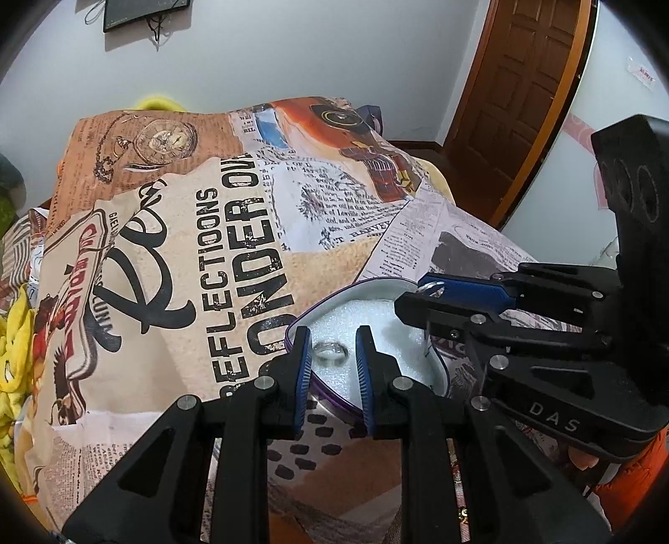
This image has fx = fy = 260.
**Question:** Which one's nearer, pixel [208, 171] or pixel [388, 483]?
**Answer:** Pixel [388, 483].

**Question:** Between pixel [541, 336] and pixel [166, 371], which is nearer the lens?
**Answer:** Pixel [541, 336].

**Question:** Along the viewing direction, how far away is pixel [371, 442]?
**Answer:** 13.0 centimeters.

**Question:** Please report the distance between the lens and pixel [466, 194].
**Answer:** 160.7 centimeters.

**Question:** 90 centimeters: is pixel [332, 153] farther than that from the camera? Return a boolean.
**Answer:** False

